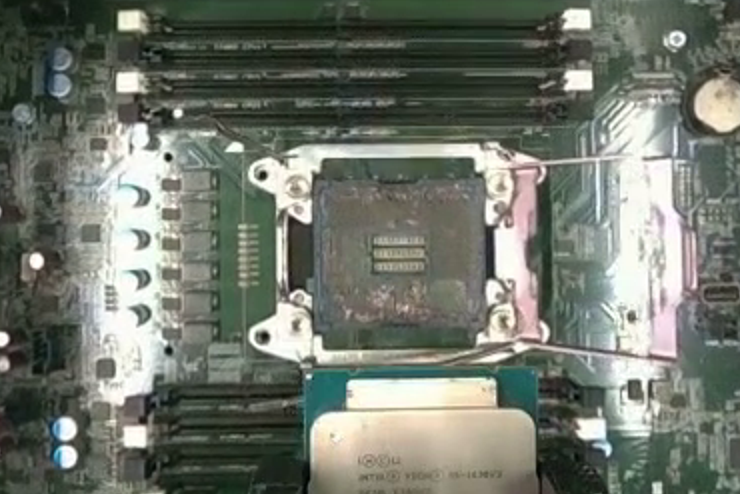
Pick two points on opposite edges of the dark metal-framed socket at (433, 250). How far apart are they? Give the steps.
Physical span ~ 8.7 cm
Edge pixels: (277, 254), (527, 248)
Apparent span = sqrt((527 - 277)**2 + (254 - 248)**2) = 250 px
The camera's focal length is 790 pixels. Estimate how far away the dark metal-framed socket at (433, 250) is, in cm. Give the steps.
Depth = focal length * physical span / apparent span = 790 * 8.7 / 250 = 27.5 cm
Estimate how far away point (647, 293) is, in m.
0.280
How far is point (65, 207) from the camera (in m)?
0.274
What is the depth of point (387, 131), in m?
0.278
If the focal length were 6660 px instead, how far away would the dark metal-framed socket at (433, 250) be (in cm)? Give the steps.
Depth = focal length * physical span / apparent span = 6660 * 8.7 / 250 = 231.8 cm
